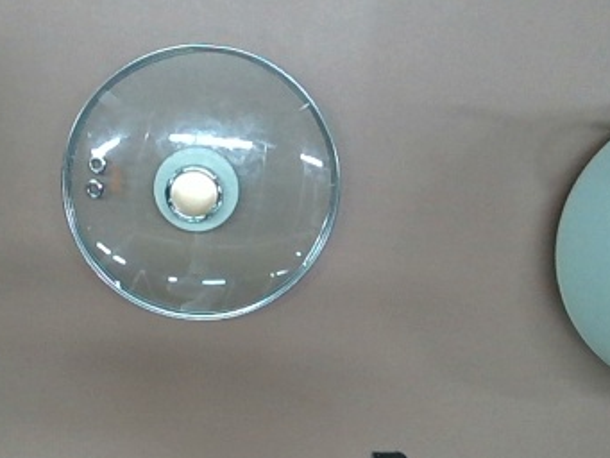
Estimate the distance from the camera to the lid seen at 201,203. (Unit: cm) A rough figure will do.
55 centimeters
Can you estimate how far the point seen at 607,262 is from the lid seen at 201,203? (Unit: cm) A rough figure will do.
31 centimeters
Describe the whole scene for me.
A round clear lid with a metal rim and a pale knob sits on a plain brownish surface, with light reflections across it. A pale green rounded object is cut off by the right edge of the frame. A small dark shape just pokes in at the bottom edge.
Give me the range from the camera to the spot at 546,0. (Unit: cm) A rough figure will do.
60 centimeters
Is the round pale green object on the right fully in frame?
No, it's cut off by the right edge of the image.
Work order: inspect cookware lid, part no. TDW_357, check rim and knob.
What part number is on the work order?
TDW_357
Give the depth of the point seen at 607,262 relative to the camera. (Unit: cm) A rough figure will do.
54 centimeters
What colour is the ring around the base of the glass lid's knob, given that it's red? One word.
Green
